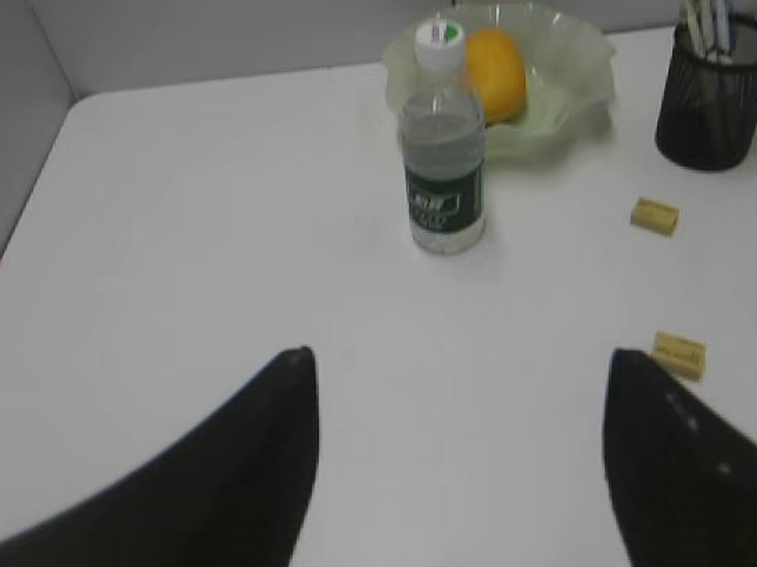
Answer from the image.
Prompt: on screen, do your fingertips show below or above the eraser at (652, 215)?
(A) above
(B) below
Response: B

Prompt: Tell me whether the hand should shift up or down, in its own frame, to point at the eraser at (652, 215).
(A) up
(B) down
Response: B

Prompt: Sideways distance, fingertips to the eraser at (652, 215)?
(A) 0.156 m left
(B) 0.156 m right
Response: B

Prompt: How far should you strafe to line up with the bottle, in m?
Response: 0.006 m left

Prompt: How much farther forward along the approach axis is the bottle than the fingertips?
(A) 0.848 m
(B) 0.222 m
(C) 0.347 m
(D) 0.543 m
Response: C

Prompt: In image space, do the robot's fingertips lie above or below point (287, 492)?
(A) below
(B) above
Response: B

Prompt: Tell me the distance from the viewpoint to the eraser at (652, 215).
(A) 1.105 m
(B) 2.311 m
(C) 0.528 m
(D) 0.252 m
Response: C

